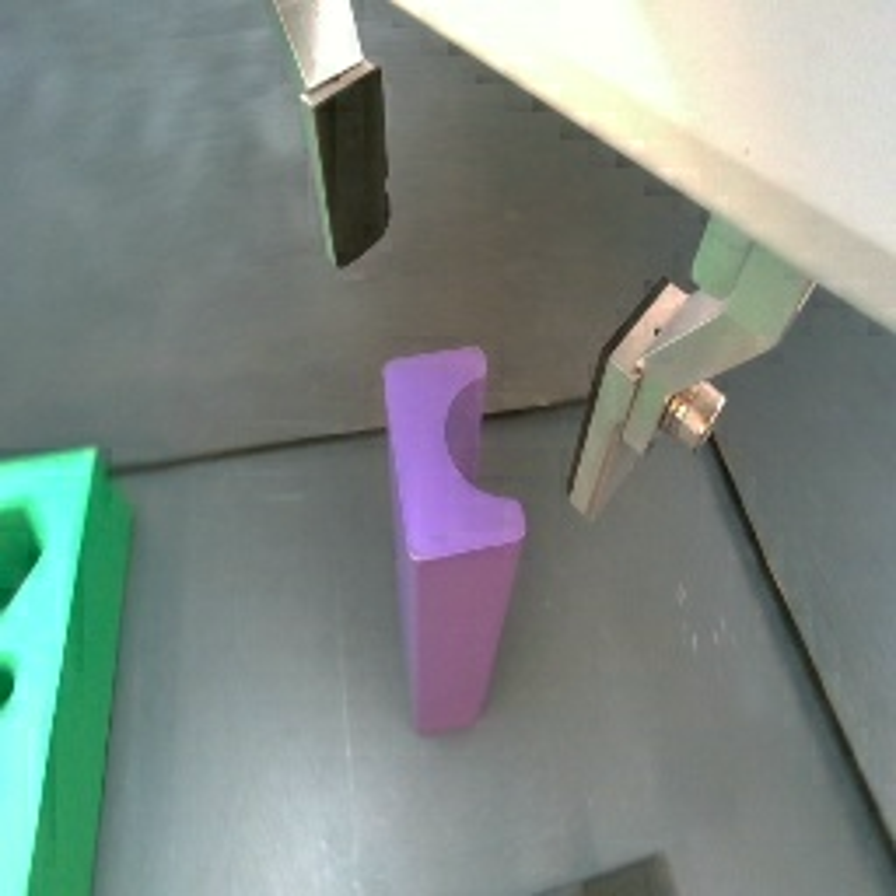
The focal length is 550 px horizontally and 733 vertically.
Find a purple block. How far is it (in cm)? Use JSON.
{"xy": [460, 547], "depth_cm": 15.9}
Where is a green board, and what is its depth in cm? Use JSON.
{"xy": [64, 523], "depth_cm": 27.0}
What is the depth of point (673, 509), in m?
0.341
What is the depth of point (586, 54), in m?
0.075
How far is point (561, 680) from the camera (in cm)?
29.3
